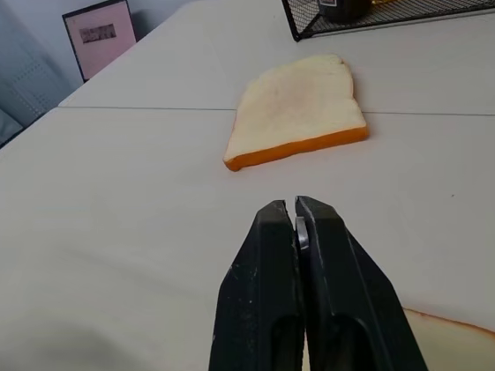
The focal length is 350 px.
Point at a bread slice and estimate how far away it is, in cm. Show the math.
Pixel: (299, 108)
Endpoints: (234, 123), (352, 94)
Size in the image = sqrt((352 - 234)^2 + (123 - 94)^2) = 122 px
Physical size: about 9.9 cm
Depth = focal length * physical size / size in the image = 350 * 9.9 / 122 = 28.4 cm
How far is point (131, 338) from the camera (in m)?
0.198
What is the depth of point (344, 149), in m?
0.246
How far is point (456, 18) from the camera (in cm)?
31.6
